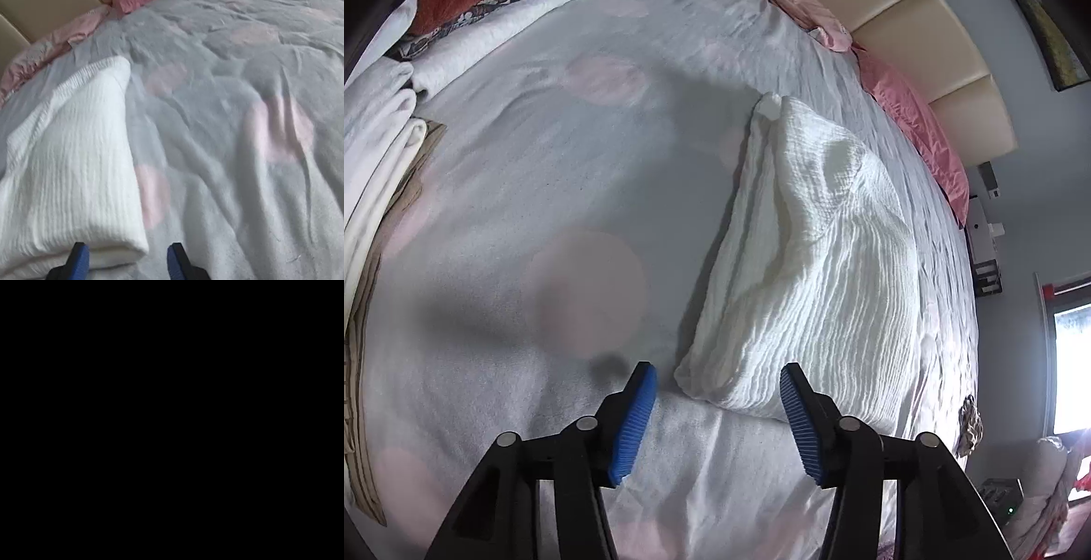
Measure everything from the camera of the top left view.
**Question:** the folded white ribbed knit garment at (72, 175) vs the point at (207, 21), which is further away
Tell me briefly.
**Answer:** I'd go with the point at (207, 21).

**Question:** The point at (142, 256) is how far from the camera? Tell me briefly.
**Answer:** Around 5.9 inches.

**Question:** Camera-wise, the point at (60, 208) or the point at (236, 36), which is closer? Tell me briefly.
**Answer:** The point at (60, 208) is the nearer one.

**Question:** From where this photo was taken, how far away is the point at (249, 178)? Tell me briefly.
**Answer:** Approximately 6.4 inches.

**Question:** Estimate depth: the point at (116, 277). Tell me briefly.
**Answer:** The depth is 5.9 inches.

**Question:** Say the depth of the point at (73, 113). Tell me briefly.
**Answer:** That's 9.5 inches.

